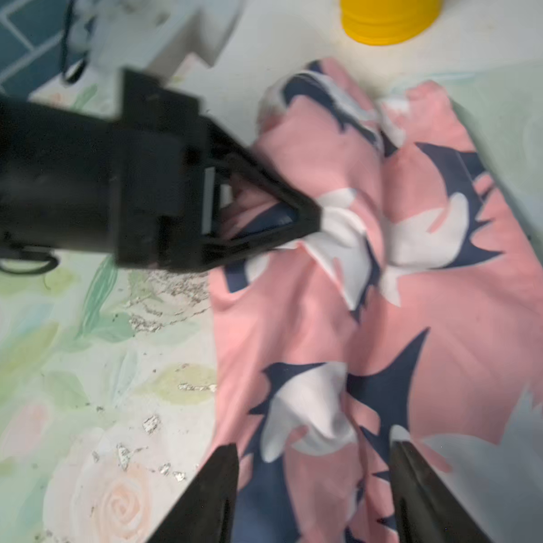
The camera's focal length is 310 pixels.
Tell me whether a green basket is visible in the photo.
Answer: No, there is no green basket in view.
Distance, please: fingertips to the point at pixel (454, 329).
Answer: 11.1 centimetres
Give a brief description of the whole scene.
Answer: A black gripper reaches in from the left and touches a bunched pink fabric with navy and white shapes. The fabric lies on a pale surface with a pastel floral pattern, and part of a yellow round object shows at the top. Two dark gripper fingertips are visible at the bottom edge.
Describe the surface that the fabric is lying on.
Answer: It is a pale surface with a pastel pattern of leaves and flowers, with some silvery flecks.
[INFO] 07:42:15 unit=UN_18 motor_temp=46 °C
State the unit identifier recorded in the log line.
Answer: The unit identifier recorded is UN_18.
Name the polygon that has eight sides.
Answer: An octagon
